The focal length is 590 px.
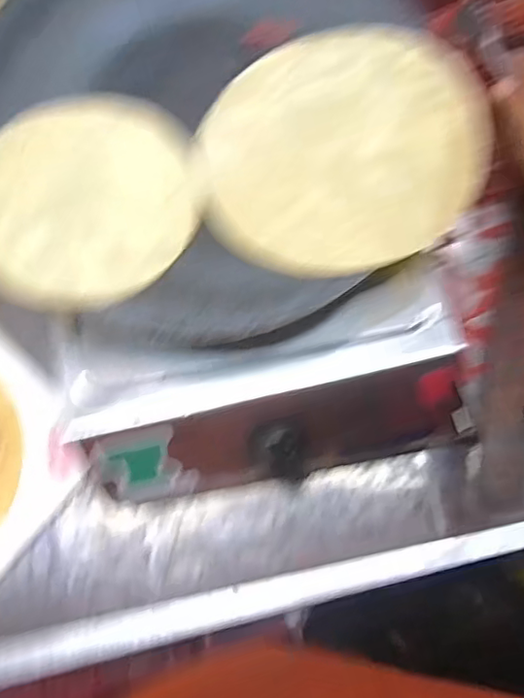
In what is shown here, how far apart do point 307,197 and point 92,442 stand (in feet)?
0.736

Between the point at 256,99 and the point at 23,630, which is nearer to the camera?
the point at 256,99

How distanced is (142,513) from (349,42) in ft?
1.312

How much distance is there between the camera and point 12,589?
1.583 ft

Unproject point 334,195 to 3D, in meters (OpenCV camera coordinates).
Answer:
(0.050, -0.103, 0.398)

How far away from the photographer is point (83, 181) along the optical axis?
0.402 metres

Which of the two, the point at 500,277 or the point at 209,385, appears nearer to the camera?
the point at 209,385

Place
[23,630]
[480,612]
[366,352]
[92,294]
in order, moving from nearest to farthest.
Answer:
[92,294], [366,352], [23,630], [480,612]

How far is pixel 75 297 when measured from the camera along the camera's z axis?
1.251ft

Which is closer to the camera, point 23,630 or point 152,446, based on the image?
point 152,446

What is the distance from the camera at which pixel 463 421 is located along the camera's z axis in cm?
45.3

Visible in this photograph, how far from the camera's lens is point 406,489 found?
49.6cm

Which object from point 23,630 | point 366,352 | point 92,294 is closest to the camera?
point 92,294

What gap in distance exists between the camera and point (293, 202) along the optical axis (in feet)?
1.311

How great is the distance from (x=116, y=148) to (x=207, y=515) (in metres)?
0.295

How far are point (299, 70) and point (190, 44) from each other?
8.9 cm

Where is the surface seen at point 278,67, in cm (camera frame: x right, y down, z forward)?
(1.3, -20.6, 43.1)

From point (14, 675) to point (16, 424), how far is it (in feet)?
0.644

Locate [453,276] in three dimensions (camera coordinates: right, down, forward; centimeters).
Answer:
(16.3, -6.2, 50.3)

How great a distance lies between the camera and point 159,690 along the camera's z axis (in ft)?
1.522

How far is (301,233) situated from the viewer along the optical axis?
1.281 ft

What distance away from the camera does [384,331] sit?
428 millimetres

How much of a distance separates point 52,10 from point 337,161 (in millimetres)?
231
